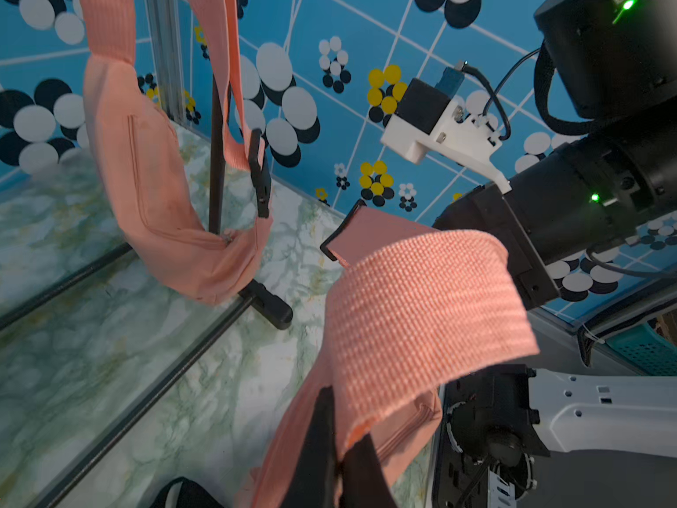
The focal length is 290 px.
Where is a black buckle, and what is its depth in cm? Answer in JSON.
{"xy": [260, 172], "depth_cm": 26.3}
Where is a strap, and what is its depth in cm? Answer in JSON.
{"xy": [222, 52], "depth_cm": 19.0}
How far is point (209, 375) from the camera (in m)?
0.382
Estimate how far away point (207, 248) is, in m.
0.346
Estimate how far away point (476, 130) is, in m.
0.191
